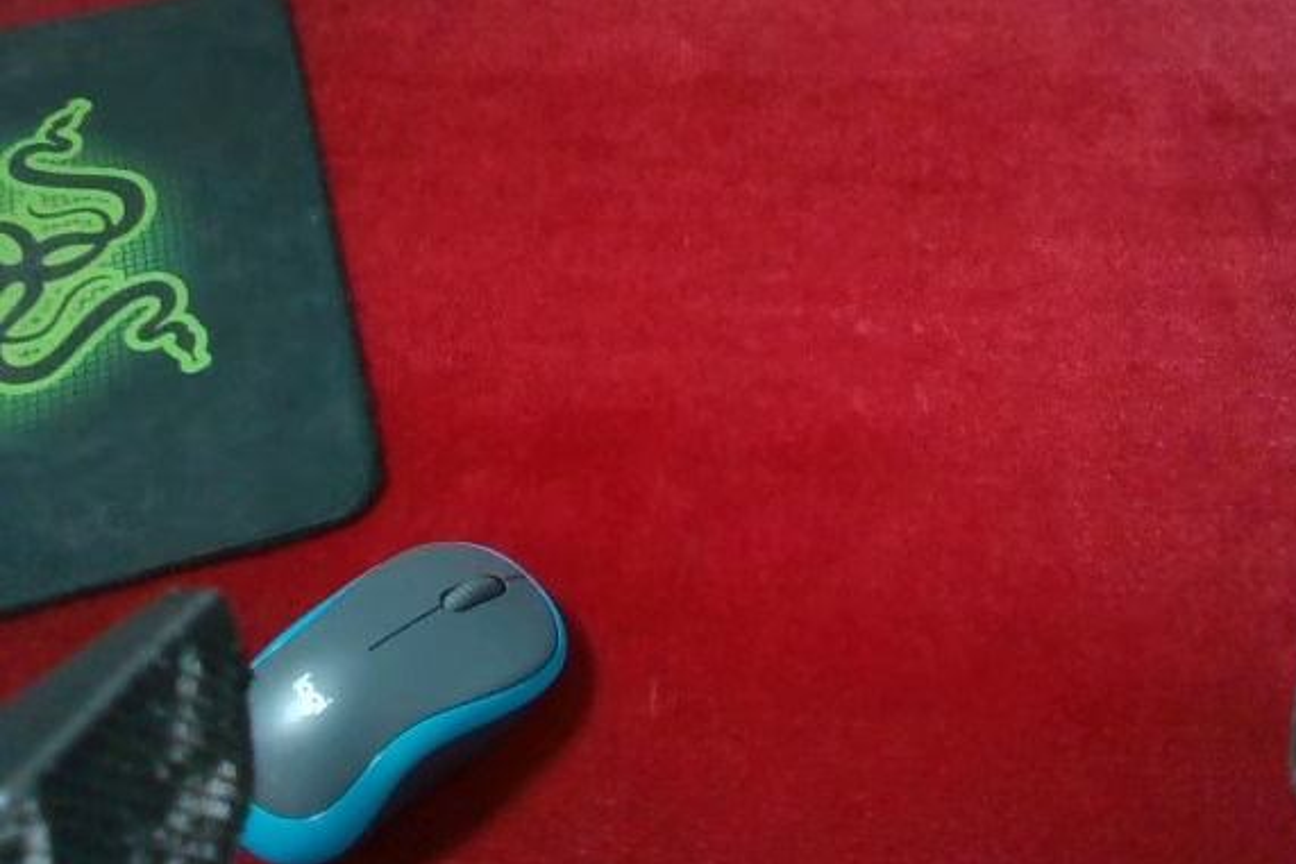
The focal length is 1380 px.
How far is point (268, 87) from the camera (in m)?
0.540
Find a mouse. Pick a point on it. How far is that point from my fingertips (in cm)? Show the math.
Where the fingertips would meet: pixel (759, 669), depth ≈ 12.0 cm
Mouse: pixel (436, 647), depth ≈ 35.5 cm
Forward = object depth − fingertip depth = 35.5 − 12.0 = 23.5 cm
Right of the fingertips ≈ -7.8 cm
Down from the fingertips ≈ 5.3 cm
Total distance = √(forward² + right² + down²) = √(23.5² + (-7.8)² + 5.3²) = 25.3 cm
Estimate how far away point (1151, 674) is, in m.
0.380
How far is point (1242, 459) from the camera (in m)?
0.423
